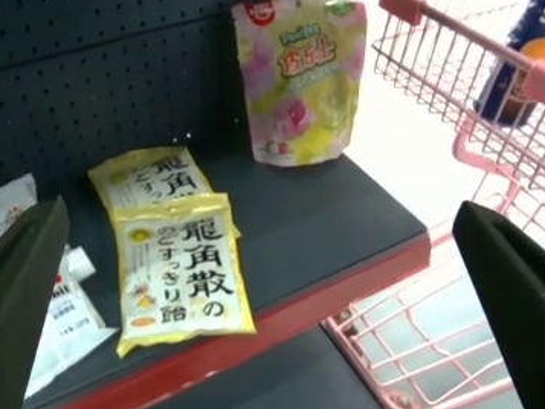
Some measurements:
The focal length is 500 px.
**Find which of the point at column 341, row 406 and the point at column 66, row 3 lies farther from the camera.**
point at column 341, row 406

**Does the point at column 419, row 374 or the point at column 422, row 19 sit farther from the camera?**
point at column 419, row 374

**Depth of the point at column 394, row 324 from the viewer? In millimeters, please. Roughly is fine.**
1100

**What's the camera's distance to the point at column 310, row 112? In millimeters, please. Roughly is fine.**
637

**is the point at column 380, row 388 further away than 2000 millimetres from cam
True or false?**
false

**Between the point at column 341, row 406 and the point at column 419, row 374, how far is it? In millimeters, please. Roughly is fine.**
243

